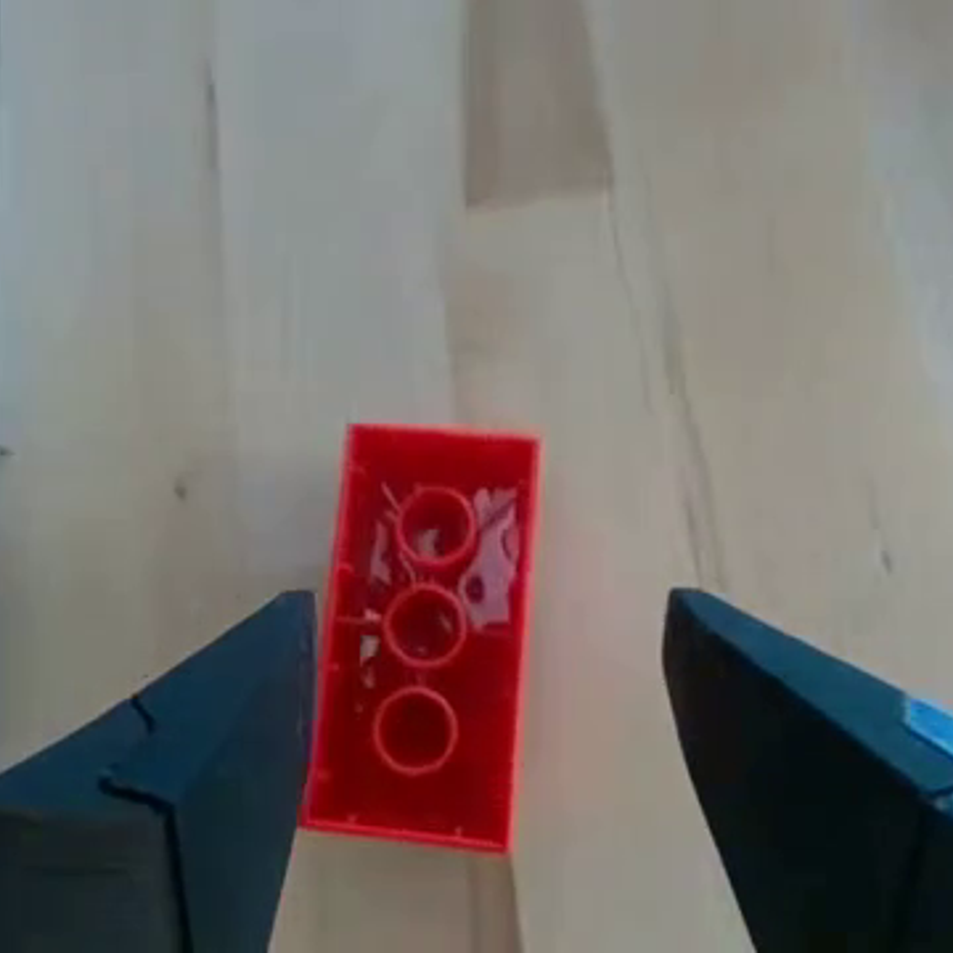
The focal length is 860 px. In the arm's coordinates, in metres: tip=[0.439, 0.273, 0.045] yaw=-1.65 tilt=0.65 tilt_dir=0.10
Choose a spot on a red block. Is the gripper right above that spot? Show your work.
Red block: pixel (422, 631)
Where the gripper would land: (511, 644)
Gap right in the picture ≈ -0.014 m
Gap up in the picture ≈ 0.002 m
Picture right, in the arm's axes = (cos(yaw), sin(yaw)) = (cos(-1.65), sin(-1.65)) = (-0.079, -0.997)
Picture up, in the arm's axes = (-sin(yaw), cos(yaw)) = (0.997, -0.079)
Move = gap right · picture right + gap up · picture up = -0.014 · (-0.079, -0.997) + 0.002 · (0.997, -0.079) = (0.003, 0.014) m
Target = tip + move = (0.439, 0.273) + (0.003, 0.014) = (0.442, 0.287) m
Length of the move = √(0.003² + 0.014²) = 0.014 m
Lined up (within 0.02 m)? 0.014 < 0.02, so yes
